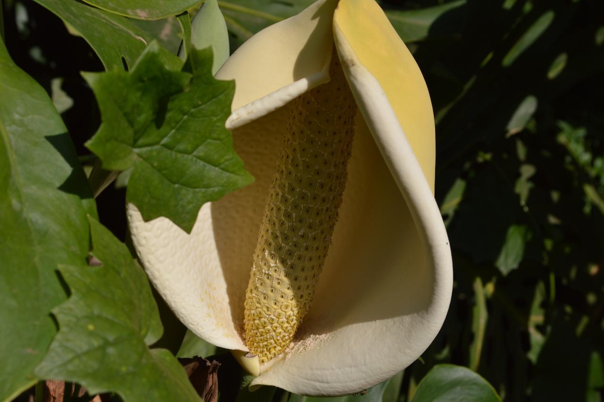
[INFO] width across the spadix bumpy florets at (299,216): 3.9 centimeters.
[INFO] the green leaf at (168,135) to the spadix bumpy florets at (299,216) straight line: 13.0 centimeters.
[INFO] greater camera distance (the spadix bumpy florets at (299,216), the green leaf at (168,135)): The spadix bumpy florets.
